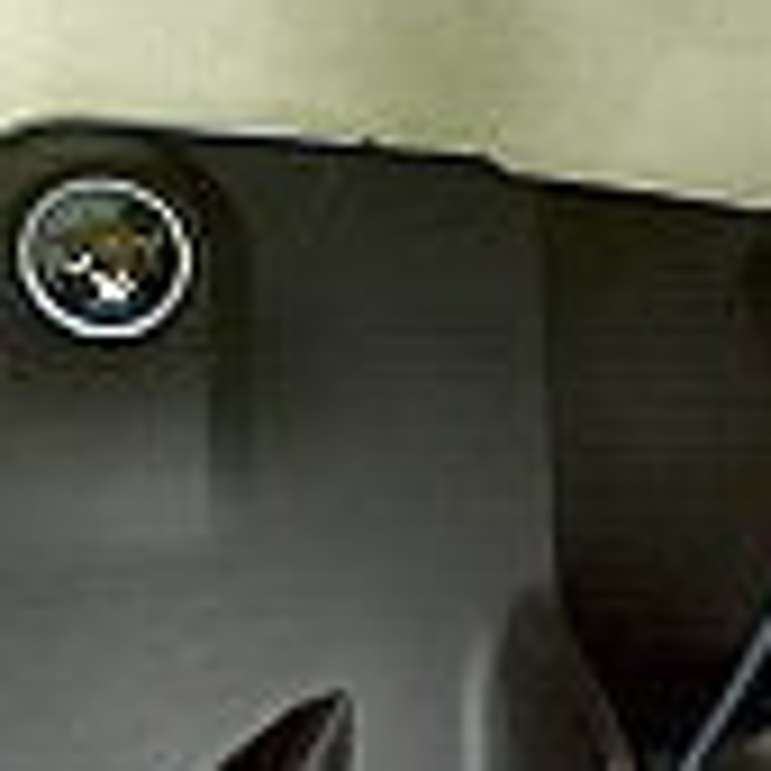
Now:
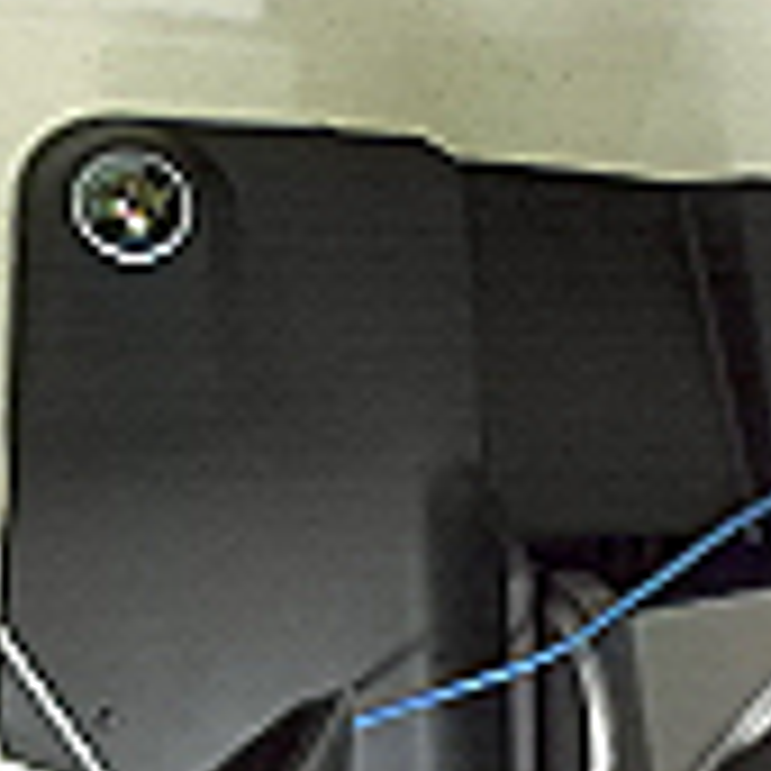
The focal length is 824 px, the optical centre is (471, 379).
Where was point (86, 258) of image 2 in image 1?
[38, 332]
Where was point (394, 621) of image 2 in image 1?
out of view
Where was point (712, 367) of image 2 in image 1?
out of view
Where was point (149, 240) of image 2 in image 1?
[129, 309]
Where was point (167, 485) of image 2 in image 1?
[144, 642]
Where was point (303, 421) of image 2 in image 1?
[330, 547]
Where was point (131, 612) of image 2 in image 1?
out of view
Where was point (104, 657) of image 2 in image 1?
out of view
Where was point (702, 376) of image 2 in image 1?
out of view
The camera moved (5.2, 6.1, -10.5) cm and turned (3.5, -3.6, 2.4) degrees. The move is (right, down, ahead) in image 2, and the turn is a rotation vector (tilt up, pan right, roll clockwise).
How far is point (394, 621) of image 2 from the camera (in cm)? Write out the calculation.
Same point in image 1: out of view, so can't triangulate
Depth: about 39.3 cm
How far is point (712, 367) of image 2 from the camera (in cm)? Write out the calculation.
Same point in image 1: out of view, so can't triangulate
Depth: about 53.5 cm
